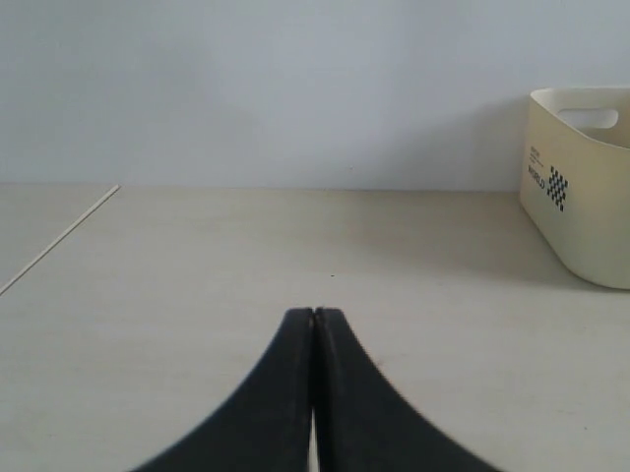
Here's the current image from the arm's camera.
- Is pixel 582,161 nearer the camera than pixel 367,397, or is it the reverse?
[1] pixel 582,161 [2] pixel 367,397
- [2] pixel 367,397
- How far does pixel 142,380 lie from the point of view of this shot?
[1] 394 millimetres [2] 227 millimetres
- [1] 394 millimetres
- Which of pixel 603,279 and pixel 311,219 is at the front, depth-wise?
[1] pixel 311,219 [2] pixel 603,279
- [2] pixel 603,279
